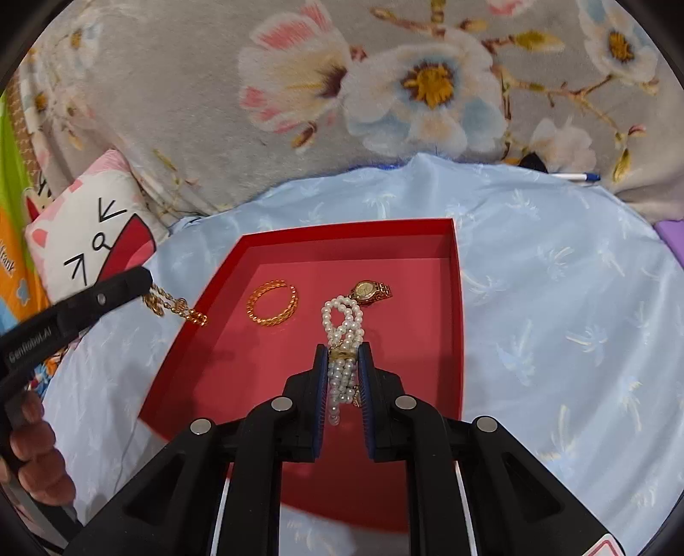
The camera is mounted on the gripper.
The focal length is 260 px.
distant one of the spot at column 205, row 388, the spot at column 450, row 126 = spot at column 450, row 126
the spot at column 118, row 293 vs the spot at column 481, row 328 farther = spot at column 481, row 328
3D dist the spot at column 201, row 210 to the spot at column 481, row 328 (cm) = 56.1
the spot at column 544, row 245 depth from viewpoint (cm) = 21.2
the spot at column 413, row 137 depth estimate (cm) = 32.3
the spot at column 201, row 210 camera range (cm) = 50.2
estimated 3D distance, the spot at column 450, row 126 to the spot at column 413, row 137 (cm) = 5.7
